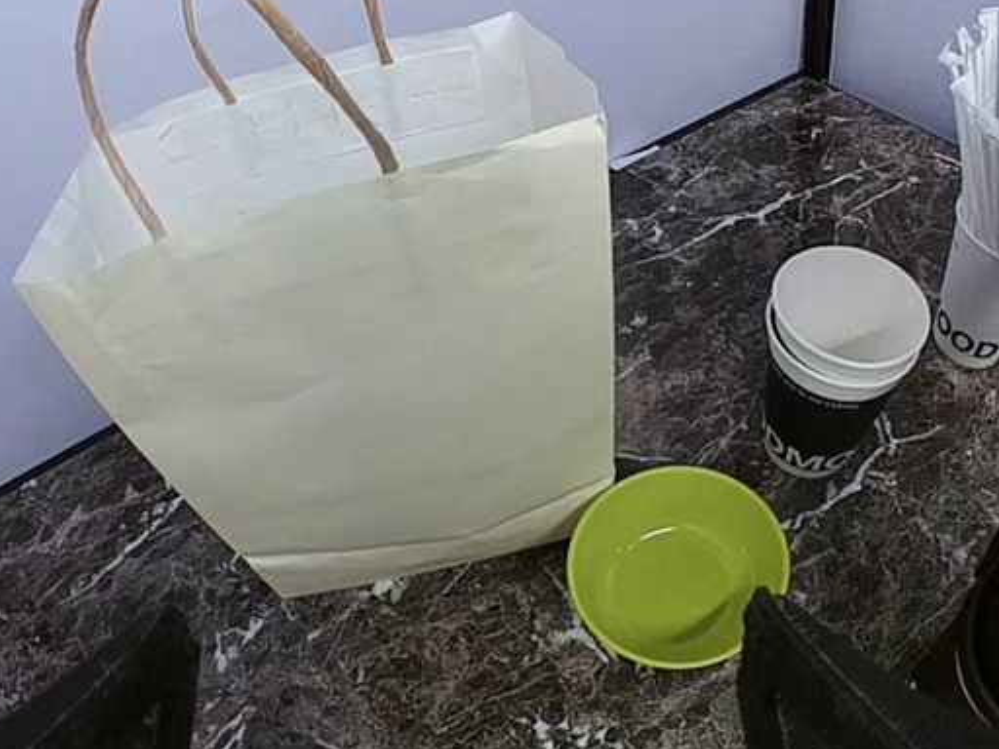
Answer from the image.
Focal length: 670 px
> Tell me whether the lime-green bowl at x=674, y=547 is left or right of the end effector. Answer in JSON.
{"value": "right"}
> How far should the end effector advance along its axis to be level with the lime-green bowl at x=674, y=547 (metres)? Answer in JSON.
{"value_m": 0.196}
